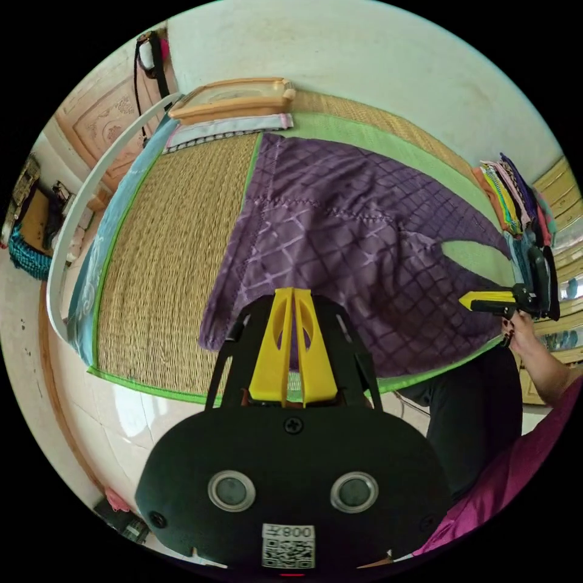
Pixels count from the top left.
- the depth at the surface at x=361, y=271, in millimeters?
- 319 millimeters
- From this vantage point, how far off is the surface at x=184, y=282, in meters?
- 0.289 meters
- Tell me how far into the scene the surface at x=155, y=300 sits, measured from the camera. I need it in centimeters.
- 27.2 centimeters
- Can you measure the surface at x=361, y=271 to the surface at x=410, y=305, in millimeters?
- 142 millimeters
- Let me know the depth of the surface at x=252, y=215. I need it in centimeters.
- 31.6 centimeters
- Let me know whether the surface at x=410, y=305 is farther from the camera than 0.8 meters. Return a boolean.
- false
